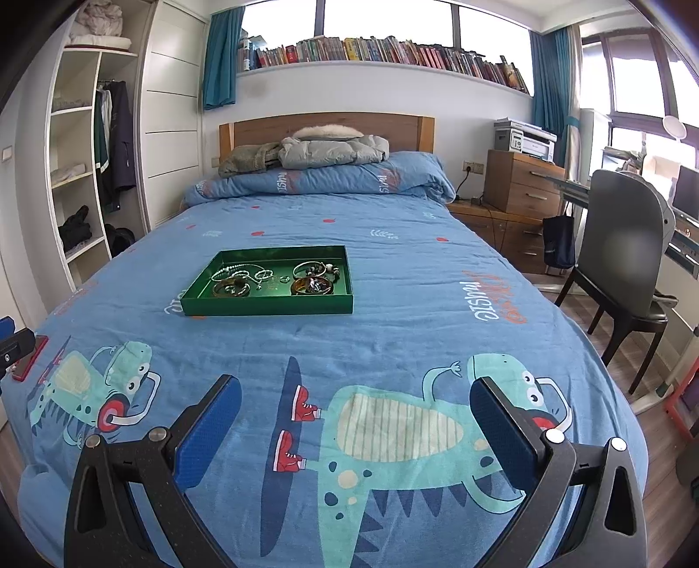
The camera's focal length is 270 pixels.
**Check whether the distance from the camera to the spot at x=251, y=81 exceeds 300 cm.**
nope

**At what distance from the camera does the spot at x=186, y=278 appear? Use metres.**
About 0.531 m from the camera.

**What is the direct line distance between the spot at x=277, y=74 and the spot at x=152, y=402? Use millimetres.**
2143 mm

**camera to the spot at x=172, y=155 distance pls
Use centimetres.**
134.9 cm or so.

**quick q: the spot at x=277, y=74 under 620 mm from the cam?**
nope

